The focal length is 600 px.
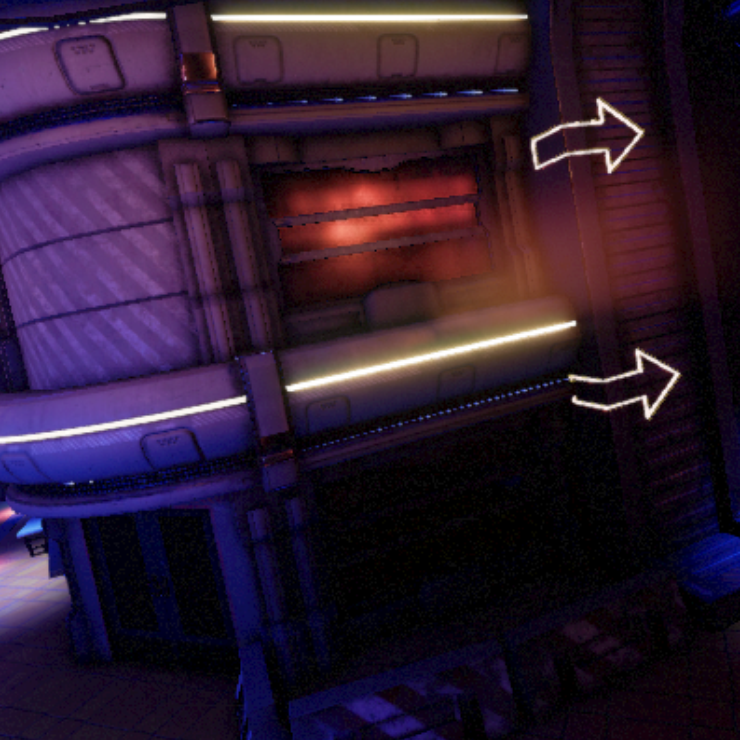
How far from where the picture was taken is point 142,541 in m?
9.97

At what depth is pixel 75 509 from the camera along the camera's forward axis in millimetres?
8451

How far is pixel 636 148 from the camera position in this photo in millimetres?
8871

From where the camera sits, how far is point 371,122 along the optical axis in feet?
27.9

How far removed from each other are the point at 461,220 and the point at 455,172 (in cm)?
80

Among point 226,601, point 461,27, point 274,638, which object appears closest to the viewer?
point 461,27

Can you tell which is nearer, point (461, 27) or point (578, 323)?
point (461, 27)

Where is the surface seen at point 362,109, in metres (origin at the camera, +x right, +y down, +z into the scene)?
(-0.07, -3.68, 8.17)

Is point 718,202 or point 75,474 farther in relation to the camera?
point 718,202

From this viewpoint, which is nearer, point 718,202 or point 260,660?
point 260,660

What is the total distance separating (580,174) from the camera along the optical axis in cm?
836

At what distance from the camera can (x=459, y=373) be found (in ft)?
27.9

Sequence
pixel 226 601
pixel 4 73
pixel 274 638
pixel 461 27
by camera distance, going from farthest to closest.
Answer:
pixel 226 601 → pixel 274 638 → pixel 461 27 → pixel 4 73

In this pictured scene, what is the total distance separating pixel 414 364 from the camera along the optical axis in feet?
27.3

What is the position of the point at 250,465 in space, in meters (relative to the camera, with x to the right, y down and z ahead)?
(-1.52, 1.22, 8.24)

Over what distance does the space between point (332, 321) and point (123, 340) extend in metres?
2.84

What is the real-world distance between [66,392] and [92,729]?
4791 millimetres

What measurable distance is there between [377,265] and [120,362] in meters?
3.90

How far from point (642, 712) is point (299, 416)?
5.33m

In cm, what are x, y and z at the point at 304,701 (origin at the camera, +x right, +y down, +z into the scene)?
(-67, 369, 709)

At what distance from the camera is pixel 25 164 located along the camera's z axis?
27.0ft

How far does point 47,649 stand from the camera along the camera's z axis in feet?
38.7

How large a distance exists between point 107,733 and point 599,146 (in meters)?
11.0
